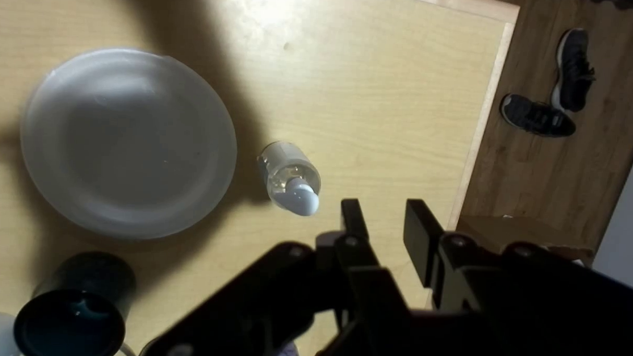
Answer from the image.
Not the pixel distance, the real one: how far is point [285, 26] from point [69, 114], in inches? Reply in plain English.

Taking depth into account, point [285, 26] and point [69, 114] are 10.0 in apart.

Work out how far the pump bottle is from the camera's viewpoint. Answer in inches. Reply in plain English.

The estimated depth of the pump bottle from the camera is 15.4 in.

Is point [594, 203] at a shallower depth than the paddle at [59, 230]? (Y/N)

I can't find the paddle in this picture.

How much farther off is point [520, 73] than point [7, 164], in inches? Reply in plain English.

Relative to point [7, 164], point [520, 73] is further back by 41.6 in.

